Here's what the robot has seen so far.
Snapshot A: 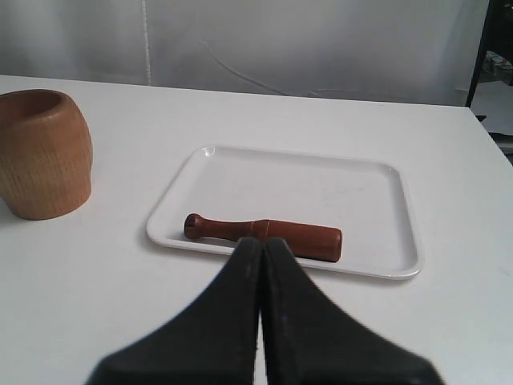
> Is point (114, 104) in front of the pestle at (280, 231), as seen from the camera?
no
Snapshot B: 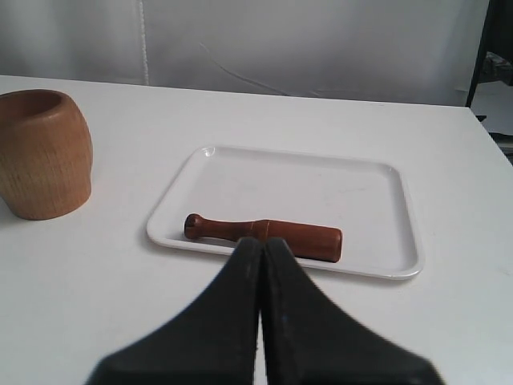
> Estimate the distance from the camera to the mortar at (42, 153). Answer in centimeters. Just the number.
36.6
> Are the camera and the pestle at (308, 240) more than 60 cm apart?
no
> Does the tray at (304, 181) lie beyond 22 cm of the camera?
yes
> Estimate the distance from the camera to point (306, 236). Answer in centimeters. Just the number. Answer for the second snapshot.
35.7
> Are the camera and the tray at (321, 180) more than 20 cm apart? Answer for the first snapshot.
yes
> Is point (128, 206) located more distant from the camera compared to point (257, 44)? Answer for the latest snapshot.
no
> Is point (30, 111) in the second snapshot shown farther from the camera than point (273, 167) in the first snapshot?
no
